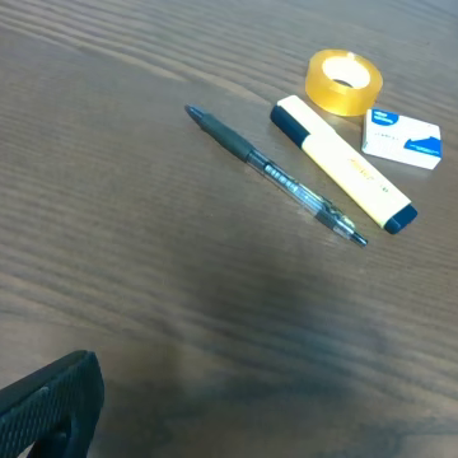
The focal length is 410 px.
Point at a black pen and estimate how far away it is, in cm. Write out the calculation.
Pixel: (235, 144)
Edges: (188, 105), (365, 242)
Span in pixels = √((365 − 188)² + (242 − 105)²) = 224 px
Real span ≈ 14.4 cm
Distance = focal length × real span / span in pixels = 410 × 14.4 / 224 = 26.4 cm
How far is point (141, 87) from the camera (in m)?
0.28
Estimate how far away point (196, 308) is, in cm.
20.3
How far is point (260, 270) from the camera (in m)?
0.22
